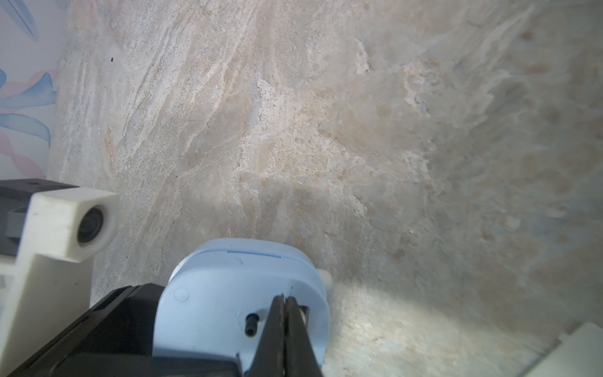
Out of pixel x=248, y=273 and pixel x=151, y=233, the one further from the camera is pixel x=151, y=233.
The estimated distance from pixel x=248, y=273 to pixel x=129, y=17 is 358 mm.
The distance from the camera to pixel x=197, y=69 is 214 mm.
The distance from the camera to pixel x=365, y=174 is 140 mm.
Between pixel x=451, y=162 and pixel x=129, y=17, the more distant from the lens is pixel x=129, y=17.
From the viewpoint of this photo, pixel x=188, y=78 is 219 mm away.
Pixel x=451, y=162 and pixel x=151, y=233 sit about 275 mm from each other.
